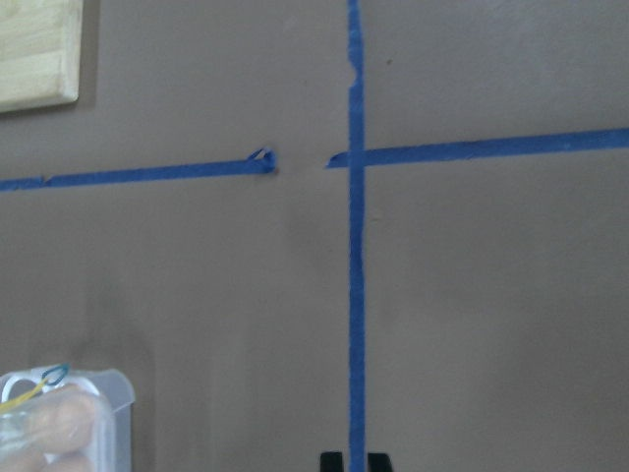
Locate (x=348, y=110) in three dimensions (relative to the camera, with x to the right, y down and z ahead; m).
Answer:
(0.020, -0.076, 0.280)

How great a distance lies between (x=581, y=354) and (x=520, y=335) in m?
0.029

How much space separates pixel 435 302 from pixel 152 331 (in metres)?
0.198

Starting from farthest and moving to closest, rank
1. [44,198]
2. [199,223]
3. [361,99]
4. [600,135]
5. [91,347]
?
[44,198] > [91,347] > [199,223] > [361,99] > [600,135]

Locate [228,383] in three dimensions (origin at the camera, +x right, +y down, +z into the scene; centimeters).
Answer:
(-5.8, 9.9, 30.0)

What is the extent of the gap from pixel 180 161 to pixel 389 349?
19.1 cm

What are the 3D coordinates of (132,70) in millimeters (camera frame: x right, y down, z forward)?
(-138, -123, 341)

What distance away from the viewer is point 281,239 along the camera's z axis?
0.958 ft

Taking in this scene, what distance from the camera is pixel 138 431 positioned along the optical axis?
323mm

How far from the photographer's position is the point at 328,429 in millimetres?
275

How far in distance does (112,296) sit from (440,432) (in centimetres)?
24.5

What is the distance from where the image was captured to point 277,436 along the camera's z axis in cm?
28.6

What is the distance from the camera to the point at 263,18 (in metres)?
0.304

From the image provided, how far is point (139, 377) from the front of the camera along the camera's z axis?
0.325 meters

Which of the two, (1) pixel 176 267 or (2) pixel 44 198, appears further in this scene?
(2) pixel 44 198

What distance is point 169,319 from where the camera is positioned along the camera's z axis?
319 millimetres

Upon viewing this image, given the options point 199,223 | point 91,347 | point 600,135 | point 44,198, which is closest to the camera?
point 600,135

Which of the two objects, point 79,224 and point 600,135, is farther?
point 79,224

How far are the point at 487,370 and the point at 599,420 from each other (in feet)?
0.184

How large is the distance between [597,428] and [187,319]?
0.816 ft

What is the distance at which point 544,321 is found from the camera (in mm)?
237

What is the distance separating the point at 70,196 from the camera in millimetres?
357

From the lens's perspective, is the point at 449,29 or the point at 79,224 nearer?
the point at 449,29
